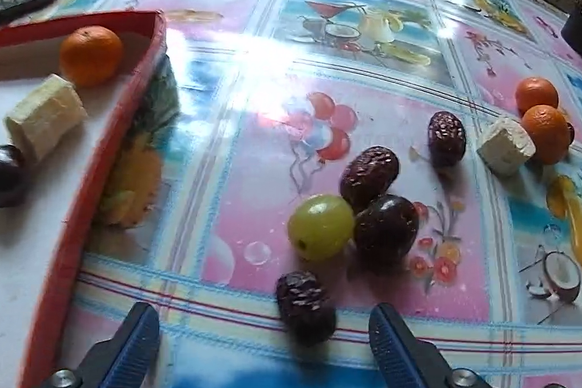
If paint floods the photo upward from the bottom, does the pale cut fruit chunk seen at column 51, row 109 stay clear of it longer than the green grape seen at column 321, row 225?
Answer:
yes
Suppose the green grape seen at column 321, row 225 stays put and the pale cut fruit chunk is blown away from it. Would the pale cut fruit chunk drift to the right in the photo?
Answer:
no
Looking from the bottom of the picture upward, is the pale cut fruit chunk seen later than the green grape seen at column 321, row 225?
Answer:
yes
Should a rope on the pale cut fruit chunk be pulled rightwards to centre it in the frame?
Answer:
yes
